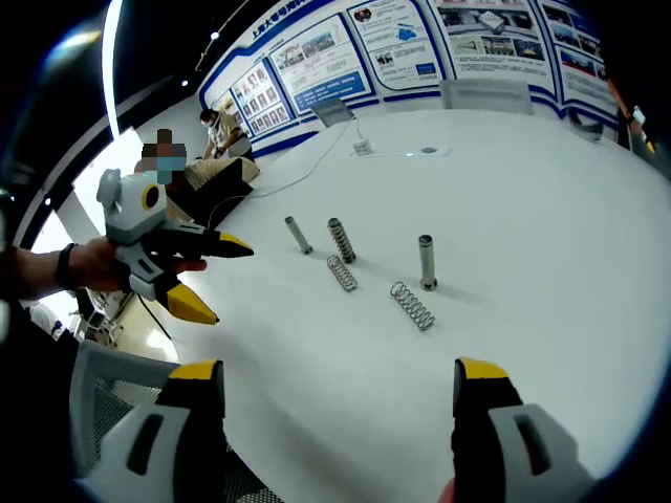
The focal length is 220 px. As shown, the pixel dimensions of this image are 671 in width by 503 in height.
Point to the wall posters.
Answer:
(398,48)

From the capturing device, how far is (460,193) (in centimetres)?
27.9

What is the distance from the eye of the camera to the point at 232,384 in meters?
0.19

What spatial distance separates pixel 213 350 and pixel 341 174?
1.384 feet

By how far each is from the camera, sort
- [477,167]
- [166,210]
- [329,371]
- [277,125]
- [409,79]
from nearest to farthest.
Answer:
1. [329,371]
2. [166,210]
3. [477,167]
4. [409,79]
5. [277,125]

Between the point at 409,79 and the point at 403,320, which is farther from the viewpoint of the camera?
the point at 409,79

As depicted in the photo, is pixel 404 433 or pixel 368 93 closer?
pixel 404 433

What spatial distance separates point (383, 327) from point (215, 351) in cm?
20.6

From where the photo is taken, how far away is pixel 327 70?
1744 millimetres

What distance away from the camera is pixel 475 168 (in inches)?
12.41

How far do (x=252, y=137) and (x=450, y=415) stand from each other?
13.515 feet

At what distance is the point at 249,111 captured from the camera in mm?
2738

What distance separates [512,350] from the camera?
12.2cm

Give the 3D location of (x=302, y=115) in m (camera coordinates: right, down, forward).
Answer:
(-0.491, -1.890, 2.417)

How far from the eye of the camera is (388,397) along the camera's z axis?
13.9cm

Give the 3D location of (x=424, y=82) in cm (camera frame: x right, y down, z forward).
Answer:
(76.8, -162.2, 141.3)

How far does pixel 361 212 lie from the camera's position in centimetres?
32.6

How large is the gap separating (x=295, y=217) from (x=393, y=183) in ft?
0.61
